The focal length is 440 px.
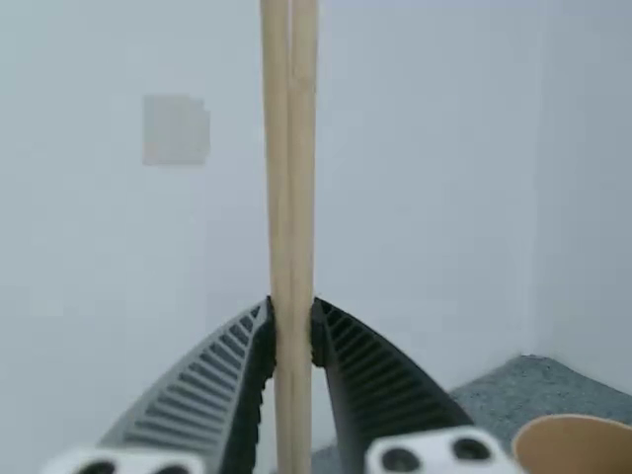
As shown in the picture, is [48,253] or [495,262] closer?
[48,253]

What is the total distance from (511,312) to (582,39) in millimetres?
377

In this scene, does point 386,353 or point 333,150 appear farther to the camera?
point 333,150

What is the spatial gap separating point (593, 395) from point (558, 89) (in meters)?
0.41

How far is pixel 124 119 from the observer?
1.123ft

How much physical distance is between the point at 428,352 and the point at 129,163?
42.2 cm

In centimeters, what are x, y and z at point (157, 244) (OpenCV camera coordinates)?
(-13.0, 0.5, 37.0)

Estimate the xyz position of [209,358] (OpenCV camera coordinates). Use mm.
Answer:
(-24, 27, 100)

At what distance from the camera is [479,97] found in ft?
1.82

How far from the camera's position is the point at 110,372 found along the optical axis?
36.6 centimetres

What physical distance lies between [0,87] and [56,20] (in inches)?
2.37

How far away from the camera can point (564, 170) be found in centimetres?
60.7

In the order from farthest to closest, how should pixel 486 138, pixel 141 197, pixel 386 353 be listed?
pixel 486 138 → pixel 141 197 → pixel 386 353

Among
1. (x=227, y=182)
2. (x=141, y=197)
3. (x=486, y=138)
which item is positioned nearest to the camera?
(x=141, y=197)

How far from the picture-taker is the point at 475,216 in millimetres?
586

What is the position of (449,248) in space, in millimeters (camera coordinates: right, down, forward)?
(173, 13, 570)

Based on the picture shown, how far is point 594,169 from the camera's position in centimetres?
57.4

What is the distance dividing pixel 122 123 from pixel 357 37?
0.24 metres

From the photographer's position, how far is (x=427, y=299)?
0.56 meters

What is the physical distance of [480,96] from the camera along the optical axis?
0.56m

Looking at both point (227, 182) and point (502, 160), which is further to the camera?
point (502, 160)

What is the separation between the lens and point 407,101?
19.43 inches

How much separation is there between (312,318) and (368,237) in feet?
1.24
